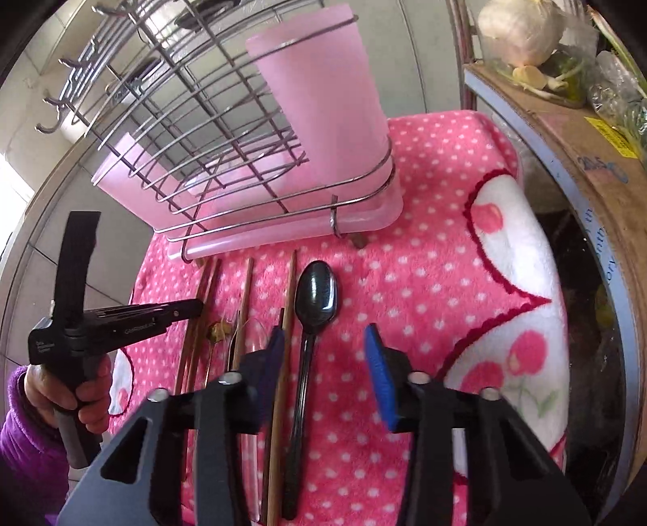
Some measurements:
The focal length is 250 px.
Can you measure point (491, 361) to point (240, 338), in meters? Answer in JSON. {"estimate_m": 0.192}
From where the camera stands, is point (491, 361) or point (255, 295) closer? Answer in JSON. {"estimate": "point (491, 361)"}
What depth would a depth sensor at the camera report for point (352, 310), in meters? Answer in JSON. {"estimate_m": 0.180}
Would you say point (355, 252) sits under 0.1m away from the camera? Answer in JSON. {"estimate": false}
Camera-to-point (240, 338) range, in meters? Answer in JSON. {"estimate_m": 0.197}
